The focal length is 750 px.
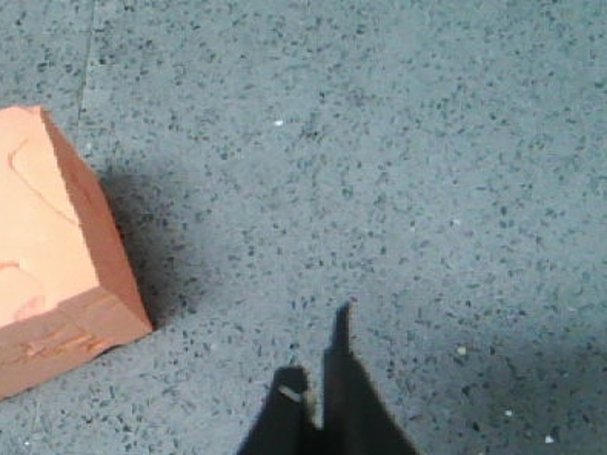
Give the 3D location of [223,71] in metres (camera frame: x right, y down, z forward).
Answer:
(-0.030, -0.058, 0.281)

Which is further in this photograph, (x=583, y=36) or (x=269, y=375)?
(x=583, y=36)

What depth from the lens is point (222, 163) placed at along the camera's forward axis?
268 millimetres

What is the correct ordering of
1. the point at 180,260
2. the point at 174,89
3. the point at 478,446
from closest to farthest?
the point at 478,446
the point at 180,260
the point at 174,89

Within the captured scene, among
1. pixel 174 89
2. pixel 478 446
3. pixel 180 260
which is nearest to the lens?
pixel 478 446

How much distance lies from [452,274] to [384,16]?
4.10 inches

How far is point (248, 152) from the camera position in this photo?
0.883 ft

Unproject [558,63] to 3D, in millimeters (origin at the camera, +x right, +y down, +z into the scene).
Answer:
(93, -60, 277)

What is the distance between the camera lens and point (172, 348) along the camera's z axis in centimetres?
24.6

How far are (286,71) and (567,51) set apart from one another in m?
0.104

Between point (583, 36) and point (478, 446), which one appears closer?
point (478, 446)

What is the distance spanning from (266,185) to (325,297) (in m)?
0.045

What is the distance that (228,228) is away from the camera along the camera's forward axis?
0.852ft

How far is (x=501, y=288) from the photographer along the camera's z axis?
0.815 feet

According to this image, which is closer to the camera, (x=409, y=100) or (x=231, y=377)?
(x=231, y=377)

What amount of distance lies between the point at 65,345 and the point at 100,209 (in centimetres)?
4.5

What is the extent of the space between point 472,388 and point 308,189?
0.280 feet

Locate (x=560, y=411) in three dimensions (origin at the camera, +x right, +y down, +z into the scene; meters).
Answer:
(0.079, 0.056, 0.235)

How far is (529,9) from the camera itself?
0.285 meters

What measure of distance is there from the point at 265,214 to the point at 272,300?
3.1cm

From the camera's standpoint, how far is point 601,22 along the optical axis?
282 mm

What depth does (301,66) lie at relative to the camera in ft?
0.921

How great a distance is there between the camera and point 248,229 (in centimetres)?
25.9
